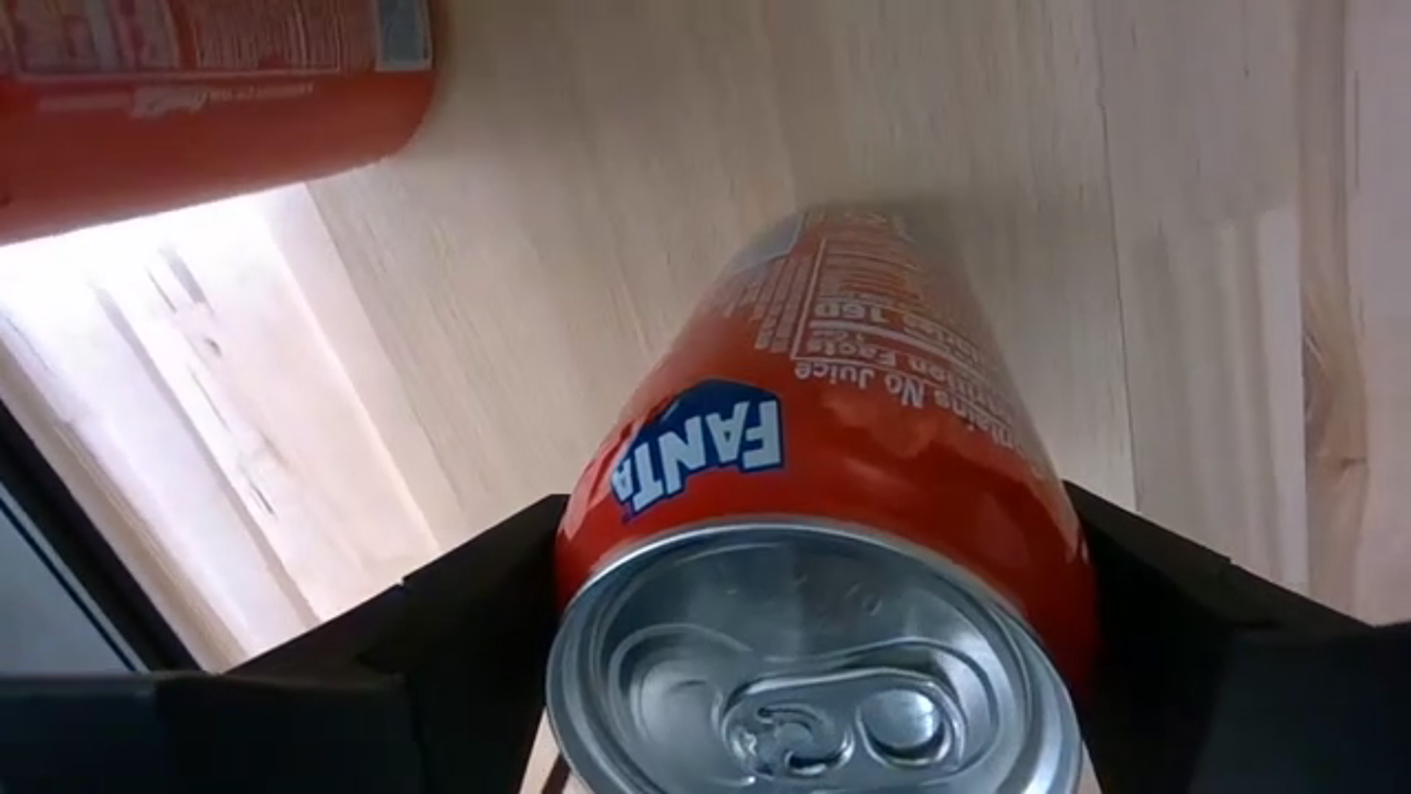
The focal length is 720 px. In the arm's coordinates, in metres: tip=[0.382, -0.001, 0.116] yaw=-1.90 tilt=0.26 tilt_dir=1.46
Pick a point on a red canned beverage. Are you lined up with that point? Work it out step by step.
Red canned beverage: at (830, 616)
Where the gripper would land: (776, 527)
Offset right in the image ≈ 0.011 m
Offset up in the image ≈ 0.012 m, after correcting for the viewing angle (in raw pixels, the point is below the landing spot)
Image right, in the arm's axes = (cos(yaw), sin(yaw)) = (cos(-1.90), sin(-1.90)) = (-0.323, -0.946)
Image up, in the arm's axes = (-sin(yaw), cos(yaw)) = (0.946, -0.323)
Move = offset right × image right + offset up × image up = 0.011 × (-0.323, -0.946) + 0.012 × (0.946, -0.323) = (0.008, -0.014) m
Goal = tip + move = (0.382, -0.001) + (0.008, -0.014) = (0.390, -0.015) m
Length of the move = √(0.008² + (-0.014)²) = 0.016 m
Lined up (within 0.02 m)? 0.016 < 0.02, so yes
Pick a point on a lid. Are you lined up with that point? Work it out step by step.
Lid: at (785, 658)
Where the gripper would land: (776, 527)
Offset right in the image ≈ 0.007 m
Offset up in the image ≈ 0.005 m, after correcting for the viewing angle (in raw pixels, the point is below the landing spot)
Image right, in the arm's axes = (cos(yaw), sin(yaw)) = (cos(-1.90), sin(-1.90)) = (-0.323, -0.946)
Image up, in the arm's axes = (-sin(yaw), cos(yaw)) = (0.946, -0.323)
Move = offset right × image right + offset up × image up = 0.007 × (-0.323, -0.946) + 0.005 × (0.946, -0.323) = (0.002, -0.008) m
Goal = tip + move = (0.382, -0.001) + (0.002, -0.008) = (0.384, -0.009) m
Length of the move = √(0.002² + (-0.008)²) = 0.008 m
Lined up (within 0.02 m)? 0.008 < 0.02, so yes
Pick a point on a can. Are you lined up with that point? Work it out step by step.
Can: at (184, 100)
Where the gripper would land: (776, 527)
Offset right in the image ≈ -0.091 m
Offset up in the image ≈ 0.061 m
Image right, in the arm's axes = (cos(yaw), sin(yaw)) = (cos(-1.90), sin(-1.90)) = (-0.323, -0.946)
Image up, in the arm's axes = (-sin(yaw), cos(yaw)) = (0.946, -0.323)
Move = offset right × image right + offset up × image up = -0.091 × (-0.323, -0.946) + 0.061 × (0.946, -0.323) = (0.087, 0.066) m
Goal = tip + move = (0.382, -0.001) + (0.087, 0.066) = (0.469, 0.065) m
Length of the move = √(0.087² + 0.066²) = 0.109 m
Lined up (within 0.02 m)? 0.109 ≥ 0.02, so no
